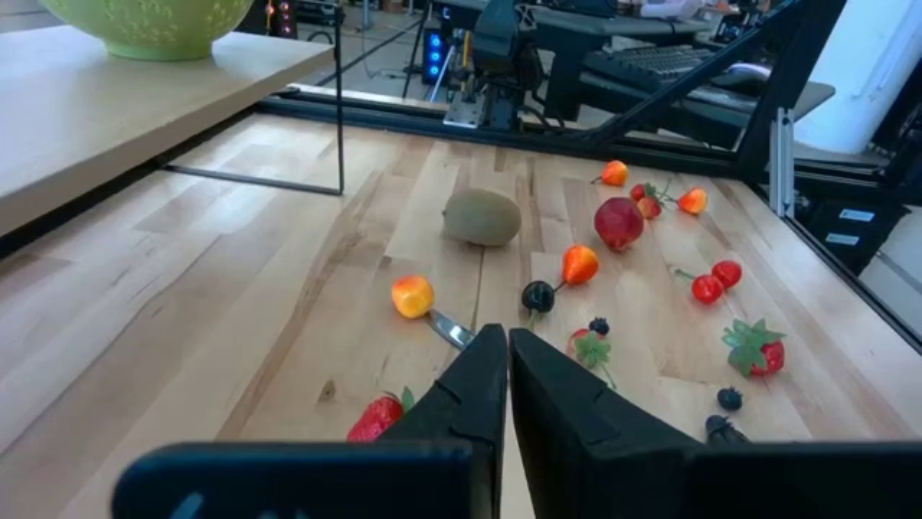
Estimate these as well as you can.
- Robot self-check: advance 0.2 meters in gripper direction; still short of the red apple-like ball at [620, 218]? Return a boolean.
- True
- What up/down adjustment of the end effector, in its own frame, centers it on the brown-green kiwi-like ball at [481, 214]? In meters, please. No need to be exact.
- The up/down offset of the brown-green kiwi-like ball at [481, 214] from the tool axis, in gripper coordinates, is 0.05 meters down.
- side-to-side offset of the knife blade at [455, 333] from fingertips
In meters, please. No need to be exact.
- Lining my fingers up with the knife blade at [455, 333] takes a sideways move of 0.02 meters left.
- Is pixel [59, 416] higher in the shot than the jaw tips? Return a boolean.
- False.
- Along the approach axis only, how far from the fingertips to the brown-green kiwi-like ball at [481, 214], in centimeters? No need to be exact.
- The gripper's remaining advance to be level with the brown-green kiwi-like ball at [481, 214] is 31 centimeters.
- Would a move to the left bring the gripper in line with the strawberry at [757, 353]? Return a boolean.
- False
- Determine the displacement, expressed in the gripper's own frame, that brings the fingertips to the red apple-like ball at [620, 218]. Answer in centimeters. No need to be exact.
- Using the gripper's own axes, the move from the fingertips to the red apple-like ball at [620, 218] is 14 centimeters right, 6 centimeters down and 34 centimeters forward.
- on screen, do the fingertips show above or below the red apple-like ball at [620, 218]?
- The fingertips appear below the red apple-like ball at [620, 218] in the picture.
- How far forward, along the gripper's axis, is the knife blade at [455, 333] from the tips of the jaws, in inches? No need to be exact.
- Looking down the gripper's axis, the fingertips are behind the knife blade at [455, 333] by 8 inches.
